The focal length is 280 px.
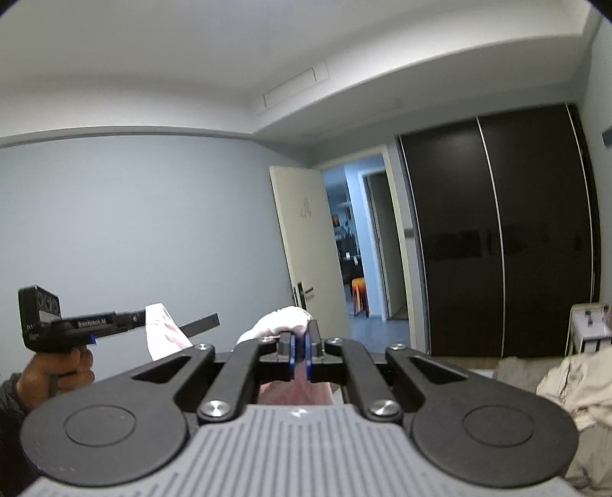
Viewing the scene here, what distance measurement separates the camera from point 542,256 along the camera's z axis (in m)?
1.786

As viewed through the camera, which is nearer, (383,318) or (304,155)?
(304,155)

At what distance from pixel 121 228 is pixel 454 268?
2.678 m

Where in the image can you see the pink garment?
[281,319]

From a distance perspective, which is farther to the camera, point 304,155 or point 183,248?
point 304,155

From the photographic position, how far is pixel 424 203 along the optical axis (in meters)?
2.429

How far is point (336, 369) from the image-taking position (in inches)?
3.71

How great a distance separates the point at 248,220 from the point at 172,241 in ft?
2.241

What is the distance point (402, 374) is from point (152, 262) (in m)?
1.927

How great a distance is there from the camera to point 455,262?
7.684 feet

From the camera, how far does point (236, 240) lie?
220.5cm

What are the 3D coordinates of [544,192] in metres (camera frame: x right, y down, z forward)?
(1.962, -0.528, 1.679)

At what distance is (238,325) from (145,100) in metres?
1.826

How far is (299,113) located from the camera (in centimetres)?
203.4

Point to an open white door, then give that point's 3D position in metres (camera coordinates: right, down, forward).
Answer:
[301, 253], at (-0.022, -0.035, 2.629)

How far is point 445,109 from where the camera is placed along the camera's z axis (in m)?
2.047

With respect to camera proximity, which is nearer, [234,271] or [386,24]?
[386,24]

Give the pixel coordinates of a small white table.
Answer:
(589,328)

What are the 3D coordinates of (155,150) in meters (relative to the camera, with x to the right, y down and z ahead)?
(-1.064, -0.760, 1.750)

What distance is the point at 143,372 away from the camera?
6.9 cm
